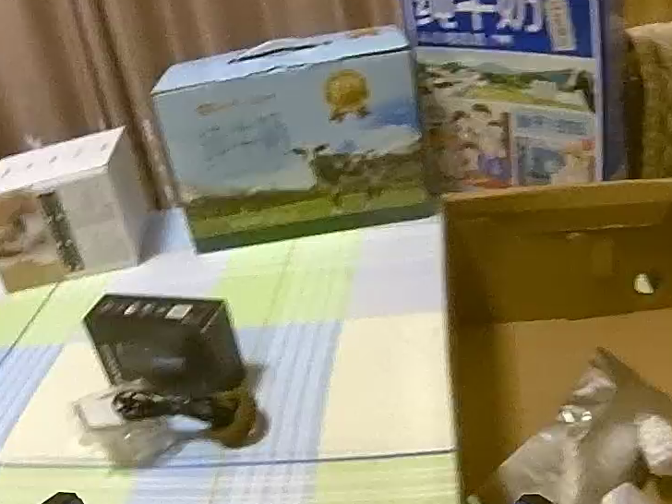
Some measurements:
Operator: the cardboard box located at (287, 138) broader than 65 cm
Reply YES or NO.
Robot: NO.
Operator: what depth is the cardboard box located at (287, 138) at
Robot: 724 mm.
